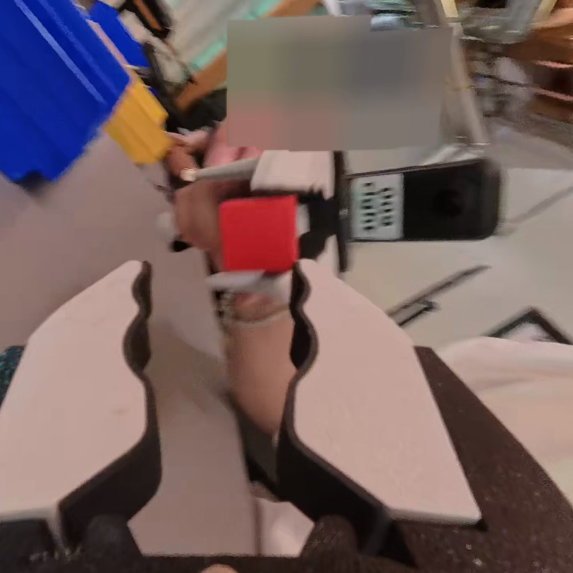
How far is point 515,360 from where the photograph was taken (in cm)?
40.5

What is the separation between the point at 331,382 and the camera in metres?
0.084

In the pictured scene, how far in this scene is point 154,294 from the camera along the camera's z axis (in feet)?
1.446

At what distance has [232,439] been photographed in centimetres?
41.2

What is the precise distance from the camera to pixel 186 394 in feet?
1.236

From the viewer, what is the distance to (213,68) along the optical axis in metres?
3.731

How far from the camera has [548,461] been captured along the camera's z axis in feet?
1.110
